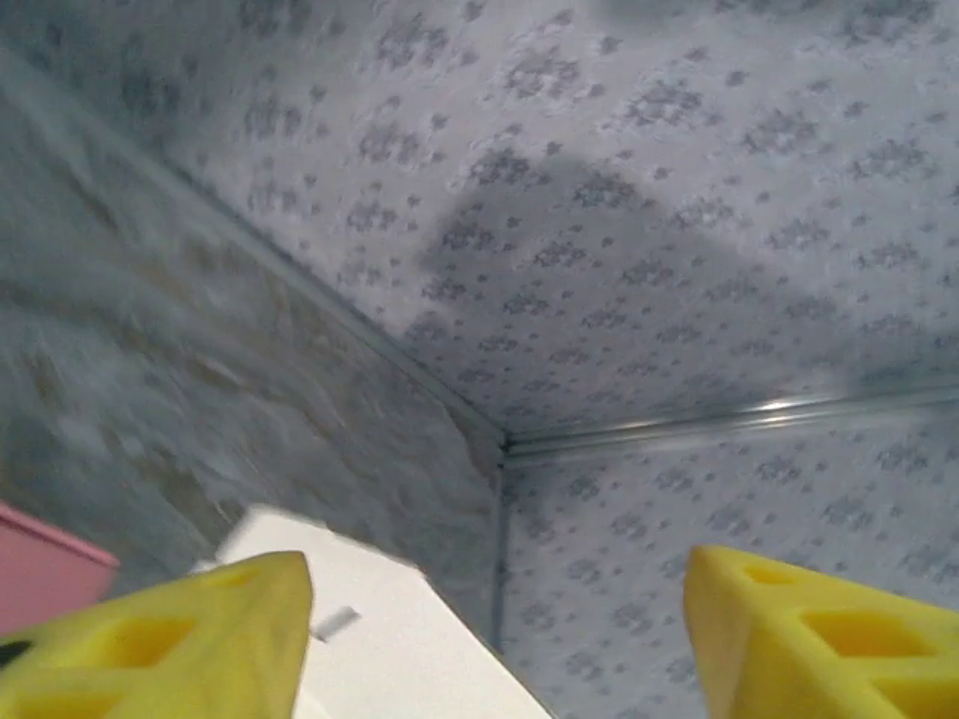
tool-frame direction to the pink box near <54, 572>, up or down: down
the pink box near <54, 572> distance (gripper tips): 34.3 cm
